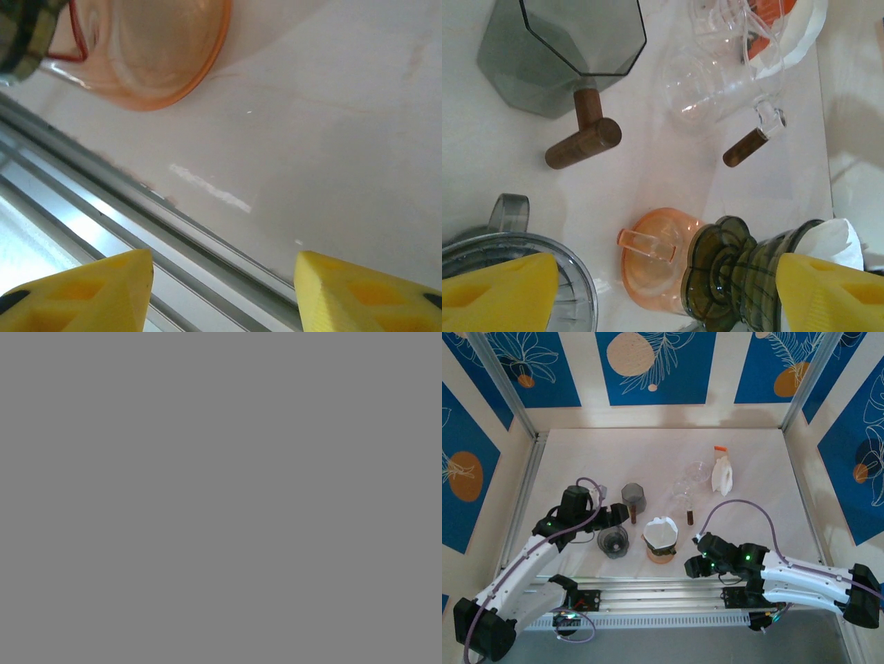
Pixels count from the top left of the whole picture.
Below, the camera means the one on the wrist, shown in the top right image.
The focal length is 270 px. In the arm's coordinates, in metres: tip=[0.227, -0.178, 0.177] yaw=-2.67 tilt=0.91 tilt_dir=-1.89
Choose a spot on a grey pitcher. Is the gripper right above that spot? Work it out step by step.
Grey pitcher: at (572, 285)
Where the gripper would land: (529, 232)
Gap right in the picture: about 0.006 m
Gap up in the picture: about -0.026 m
Picture right, in the arm's axes = (cos(yaw), sin(yaw)) = (cos(-2.67), sin(-2.67)) = (-0.891, -0.454)
Picture up, in the arm's axes = (-sin(yaw), cos(yaw)) = (0.454, -0.891)
Move = gap right * picture right + gap up * picture up = 0.006 * (-0.891, -0.454) + (-0.026) * (0.454, -0.891) = (-0.017, 0.020) m
New position = tip + move = (0.227, -0.178) + (-0.017, 0.020) = (0.210, -0.158) m
Length of the move = sqrt((-0.017)^2 + 0.020^2) = 0.026 m
Lined up (within 0.02 m)? 0.026 >= 0.02, so no
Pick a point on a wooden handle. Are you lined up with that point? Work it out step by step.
Wooden handle: at (588, 140)
Where the gripper would land: (529, 232)
Gap right in the picture: about 0.009 m
Gap up in the picture: about 0.061 m
Picture right, in the arm's axes = (cos(yaw), sin(yaw)) = (cos(-2.67), sin(-2.67)) = (-0.891, -0.454)
Picture up, in the arm's axes = (-sin(yaw), cos(yaw)) = (0.454, -0.891)
Move = gap right * picture right + gap up * picture up = 0.009 * (-0.891, -0.454) + 0.061 * (0.454, -0.891) = (0.020, -0.058) m
New position = tip + move = (0.227, -0.178) + (0.020, -0.058) = (0.247, -0.236) m
Length of the move = sqrt(0.020^2 + (-0.058)^2) = 0.061 m
Lined up (within 0.02 m)? 0.061 >= 0.02, so no
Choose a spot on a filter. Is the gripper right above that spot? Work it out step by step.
Filter: at (833, 238)
Where the gripper would land: (529, 232)
Gap right in the picture: about 0.127 m
Gap up in the picture: about -0.002 m
Picture right, in the arm's axes = (cos(yaw), sin(yaw)) = (cos(-2.67), sin(-2.67)) = (-0.891, -0.454)
Picture up, in the arm's axes = (-sin(yaw), cos(yaw)) = (0.454, -0.891)
Move = gap right * picture right + gap up * picture up = 0.127 * (-0.891, -0.454) + (-0.002) * (0.454, -0.891) = (-0.114, -0.056) m
New position = tip + move = (0.227, -0.178) + (-0.114, -0.056) = (0.113, -0.234) m
Length of the move = sqrt((-0.114)^2 + (-0.056)^2) = 0.127 m
Lined up (within 0.02 m)? 0.127 >= 0.02, so no
